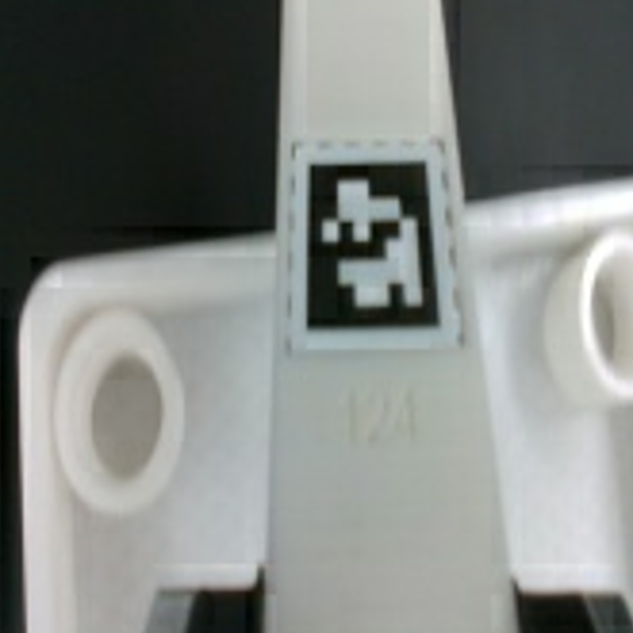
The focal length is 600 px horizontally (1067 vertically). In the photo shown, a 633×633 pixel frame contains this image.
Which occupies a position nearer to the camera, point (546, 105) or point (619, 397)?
point (619, 397)

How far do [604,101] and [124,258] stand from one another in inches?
7.23

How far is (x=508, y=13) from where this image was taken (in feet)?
0.773

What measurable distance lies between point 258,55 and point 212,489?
0.291 ft

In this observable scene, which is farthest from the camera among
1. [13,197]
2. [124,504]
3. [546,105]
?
[546,105]

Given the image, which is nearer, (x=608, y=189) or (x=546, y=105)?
(x=608, y=189)

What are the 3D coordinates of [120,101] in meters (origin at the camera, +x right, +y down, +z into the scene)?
(-0.068, -0.042, 0.214)

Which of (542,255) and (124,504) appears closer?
(124,504)

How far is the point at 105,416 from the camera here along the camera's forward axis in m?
0.202

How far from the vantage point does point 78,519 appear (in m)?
0.199

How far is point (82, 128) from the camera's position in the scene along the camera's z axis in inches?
8.34

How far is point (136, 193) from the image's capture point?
21.2cm

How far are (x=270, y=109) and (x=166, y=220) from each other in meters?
0.043

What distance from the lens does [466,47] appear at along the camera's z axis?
9.12 inches

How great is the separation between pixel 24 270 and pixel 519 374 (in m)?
0.173

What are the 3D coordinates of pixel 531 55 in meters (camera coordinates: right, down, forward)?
(0.084, -0.058, 0.235)

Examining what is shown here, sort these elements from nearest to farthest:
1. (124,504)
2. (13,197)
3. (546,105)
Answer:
(124,504) → (13,197) → (546,105)

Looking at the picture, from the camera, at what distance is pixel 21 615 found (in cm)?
19.5

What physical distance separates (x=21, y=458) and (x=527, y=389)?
0.568 feet

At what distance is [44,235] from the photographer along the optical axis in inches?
8.15

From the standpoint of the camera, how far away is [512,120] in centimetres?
23.1

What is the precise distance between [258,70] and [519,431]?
120 millimetres

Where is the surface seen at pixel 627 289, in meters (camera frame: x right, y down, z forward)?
(0.112, -0.005, 0.214)
